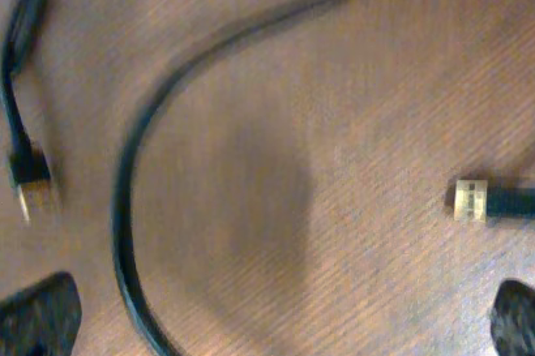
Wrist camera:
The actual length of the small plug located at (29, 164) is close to 2.9 cm.
